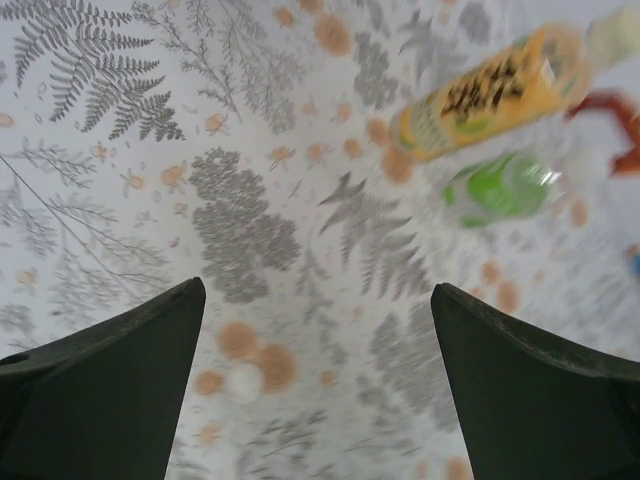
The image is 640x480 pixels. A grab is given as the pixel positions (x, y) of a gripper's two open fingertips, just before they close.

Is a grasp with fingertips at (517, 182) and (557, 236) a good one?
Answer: No

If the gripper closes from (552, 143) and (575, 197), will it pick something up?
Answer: Yes

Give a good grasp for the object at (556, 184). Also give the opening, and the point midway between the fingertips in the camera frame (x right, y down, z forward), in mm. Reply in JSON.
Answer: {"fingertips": [[541, 147], [577, 202]], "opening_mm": 62, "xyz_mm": [200, -53, 328]}

